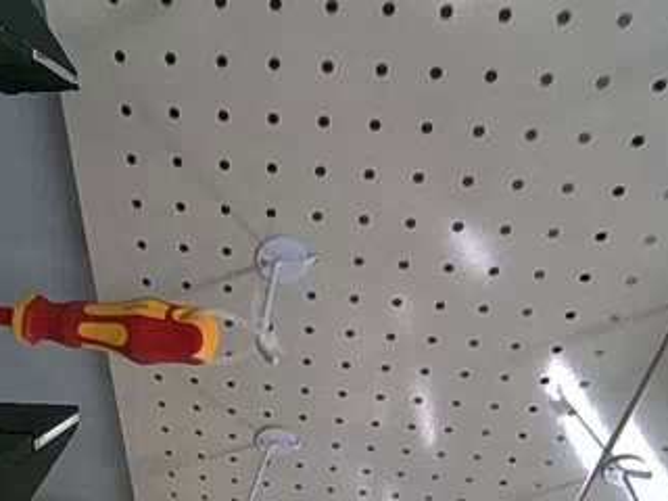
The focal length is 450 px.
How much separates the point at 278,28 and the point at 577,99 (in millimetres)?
163

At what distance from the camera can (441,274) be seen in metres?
0.301

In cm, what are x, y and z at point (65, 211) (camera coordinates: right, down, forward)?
(-19.7, -2.8, 31.5)

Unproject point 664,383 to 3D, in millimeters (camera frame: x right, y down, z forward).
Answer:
(234, 95, 342)

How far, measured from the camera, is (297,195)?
0.278m

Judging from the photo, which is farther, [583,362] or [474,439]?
[474,439]

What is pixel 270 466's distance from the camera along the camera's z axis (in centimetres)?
38.8

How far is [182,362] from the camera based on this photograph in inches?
8.30

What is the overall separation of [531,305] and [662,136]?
0.396 ft

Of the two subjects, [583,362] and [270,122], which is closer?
[270,122]

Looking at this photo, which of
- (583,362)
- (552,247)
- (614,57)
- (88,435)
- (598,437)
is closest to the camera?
(614,57)

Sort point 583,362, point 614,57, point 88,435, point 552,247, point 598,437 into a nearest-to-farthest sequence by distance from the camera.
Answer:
point 614,57, point 552,247, point 583,362, point 598,437, point 88,435

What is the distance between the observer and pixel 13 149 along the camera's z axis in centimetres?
29.4

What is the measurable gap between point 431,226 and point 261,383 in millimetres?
174

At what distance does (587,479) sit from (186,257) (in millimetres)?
371

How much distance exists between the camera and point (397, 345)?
0.328m

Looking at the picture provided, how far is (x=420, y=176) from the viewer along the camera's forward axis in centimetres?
27.4

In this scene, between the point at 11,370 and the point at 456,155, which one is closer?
the point at 456,155

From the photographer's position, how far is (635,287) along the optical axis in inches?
12.06

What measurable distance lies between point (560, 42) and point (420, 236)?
0.125 meters

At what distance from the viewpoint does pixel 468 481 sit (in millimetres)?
393

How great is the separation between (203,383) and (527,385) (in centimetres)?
24.3

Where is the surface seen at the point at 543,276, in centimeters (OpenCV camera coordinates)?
(13.3, 1.7, 30.2)
